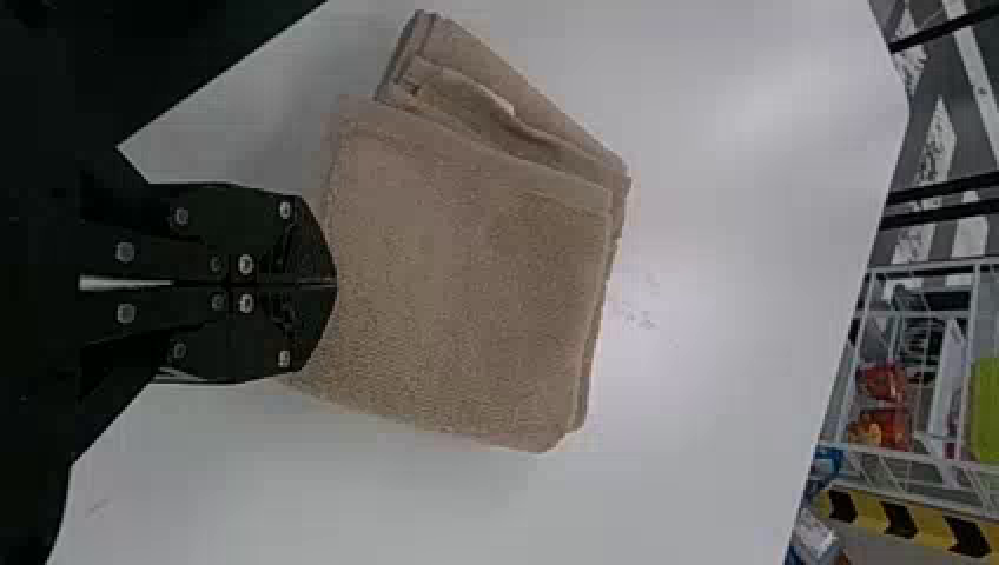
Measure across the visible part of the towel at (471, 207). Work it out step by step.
Physical size ≈ 20.1 cm
Edges: (428, 426), (501, 59)
Size in pixels = √((501 - 428)² + (426 - 59)²) = 374 px
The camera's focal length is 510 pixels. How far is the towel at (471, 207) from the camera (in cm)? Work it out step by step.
Depth = focal length · physical size / size in pixels = 510 · 20.1 / 374 = 27.4 cm
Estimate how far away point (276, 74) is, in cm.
25.9
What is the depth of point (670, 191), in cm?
43.3
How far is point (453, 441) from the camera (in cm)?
29.4
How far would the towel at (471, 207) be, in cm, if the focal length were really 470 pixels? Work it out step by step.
Depth = focal length · physical size / size in pixels = 470 · 20.1 / 374 = 25.3 cm
